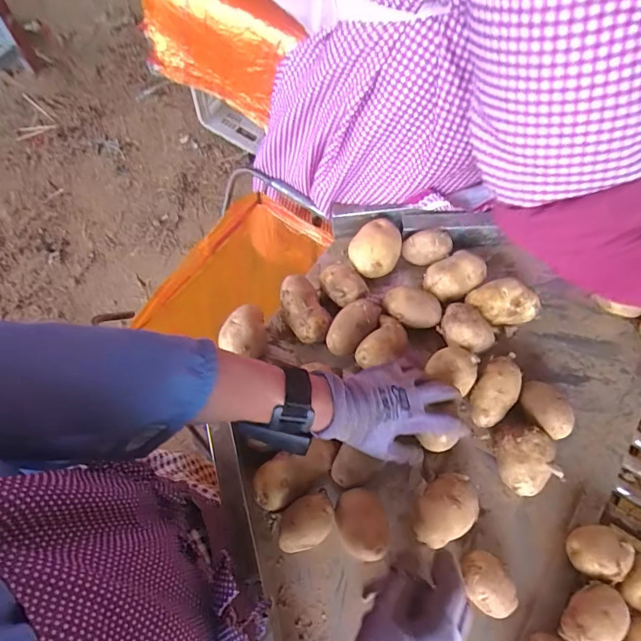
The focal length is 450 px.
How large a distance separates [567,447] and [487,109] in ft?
1.262

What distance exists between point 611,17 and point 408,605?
0.396 metres

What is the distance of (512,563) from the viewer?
17.90 inches

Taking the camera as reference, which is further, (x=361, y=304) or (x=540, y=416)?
(x=361, y=304)

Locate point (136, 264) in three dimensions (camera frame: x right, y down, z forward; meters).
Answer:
(-0.667, -0.197, 1.624)

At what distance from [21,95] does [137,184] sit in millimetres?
684

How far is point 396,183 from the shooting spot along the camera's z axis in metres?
0.536

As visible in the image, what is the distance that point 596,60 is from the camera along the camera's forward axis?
257 millimetres

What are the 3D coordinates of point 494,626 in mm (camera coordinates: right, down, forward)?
(175, 308, 428)

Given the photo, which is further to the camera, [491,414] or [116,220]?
[116,220]

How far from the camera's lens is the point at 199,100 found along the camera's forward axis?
2104 mm

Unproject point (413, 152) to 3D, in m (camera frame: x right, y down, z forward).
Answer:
(0.100, -0.178, 0.493)

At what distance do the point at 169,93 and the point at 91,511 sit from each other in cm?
241.2

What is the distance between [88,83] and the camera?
2269 mm

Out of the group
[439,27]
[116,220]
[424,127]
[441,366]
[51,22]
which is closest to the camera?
[439,27]

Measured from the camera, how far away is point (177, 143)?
2061mm

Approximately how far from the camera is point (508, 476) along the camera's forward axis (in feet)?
1.530

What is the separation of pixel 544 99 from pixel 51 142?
6.857ft

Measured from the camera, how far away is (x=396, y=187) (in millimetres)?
539

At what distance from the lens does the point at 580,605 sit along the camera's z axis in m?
0.400

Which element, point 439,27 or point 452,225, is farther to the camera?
point 452,225

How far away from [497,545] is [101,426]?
16.19 inches

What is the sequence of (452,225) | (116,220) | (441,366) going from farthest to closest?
(116,220) > (452,225) > (441,366)
